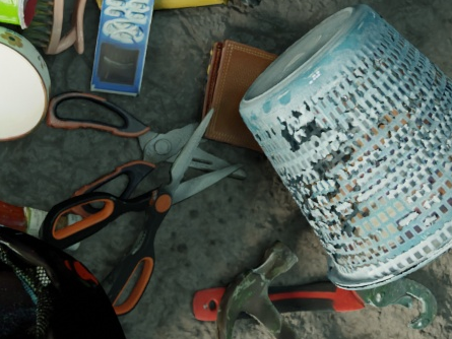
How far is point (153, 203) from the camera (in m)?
0.879
